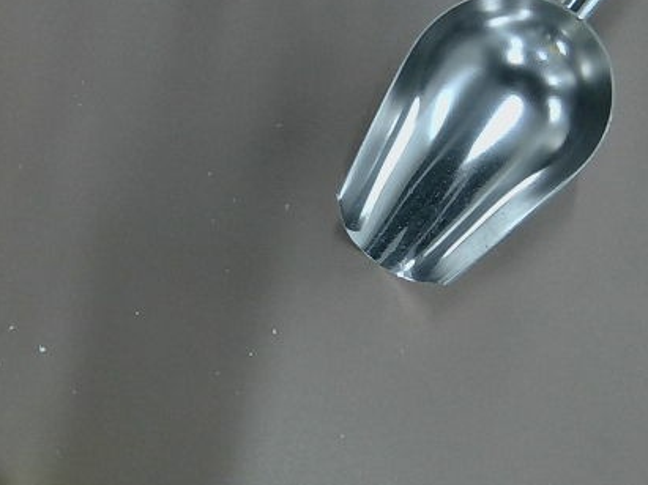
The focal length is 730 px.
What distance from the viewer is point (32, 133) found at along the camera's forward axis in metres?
0.38

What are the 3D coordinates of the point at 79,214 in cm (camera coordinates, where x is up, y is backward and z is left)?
(1.4, -37.6, 12.6)

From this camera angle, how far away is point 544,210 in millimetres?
371

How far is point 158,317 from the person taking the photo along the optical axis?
374 millimetres

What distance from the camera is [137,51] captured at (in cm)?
37.7

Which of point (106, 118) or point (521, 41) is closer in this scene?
point (521, 41)

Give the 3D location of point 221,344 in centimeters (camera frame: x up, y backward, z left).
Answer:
(-5.1, -37.3, 5.2)

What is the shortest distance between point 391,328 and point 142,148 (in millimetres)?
158

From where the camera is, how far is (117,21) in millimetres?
377

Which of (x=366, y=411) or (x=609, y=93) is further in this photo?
(x=366, y=411)

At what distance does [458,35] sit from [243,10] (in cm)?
11.5

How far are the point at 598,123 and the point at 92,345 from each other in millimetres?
270

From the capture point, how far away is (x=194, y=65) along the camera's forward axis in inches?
14.80

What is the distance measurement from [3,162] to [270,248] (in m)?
0.15

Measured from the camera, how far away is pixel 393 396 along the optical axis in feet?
1.22

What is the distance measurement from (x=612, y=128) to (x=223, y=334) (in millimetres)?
225

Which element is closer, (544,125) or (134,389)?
(544,125)

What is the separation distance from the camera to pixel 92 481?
37.4 centimetres

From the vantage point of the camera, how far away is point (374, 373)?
37.2 cm

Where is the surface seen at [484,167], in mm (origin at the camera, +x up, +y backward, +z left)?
(36, -347, -77)

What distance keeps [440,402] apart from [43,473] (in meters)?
0.20
